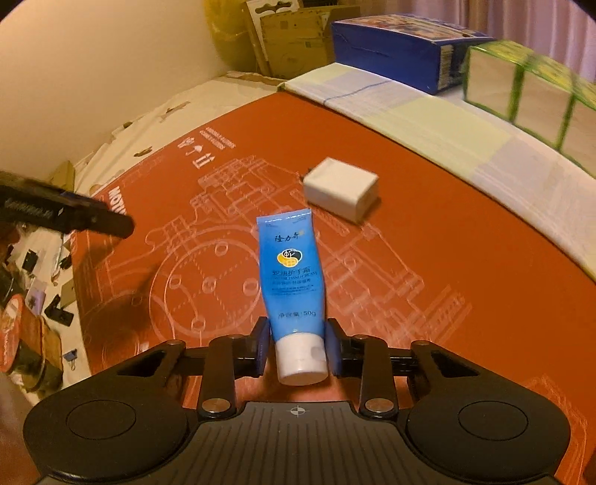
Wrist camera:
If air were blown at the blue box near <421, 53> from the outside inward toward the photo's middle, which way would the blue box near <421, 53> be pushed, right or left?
left
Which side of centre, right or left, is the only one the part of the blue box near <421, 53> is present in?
right
